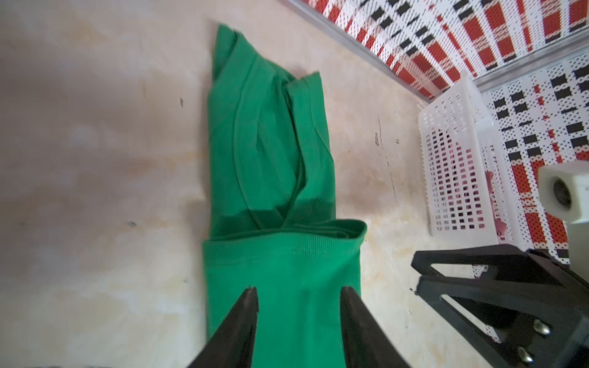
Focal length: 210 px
the white basket at (x=461, y=136) distance (gripper tips): 44.7 centimeters.
distance from fingertips to the green cloth at (x=279, y=246): 6.7 centimeters.
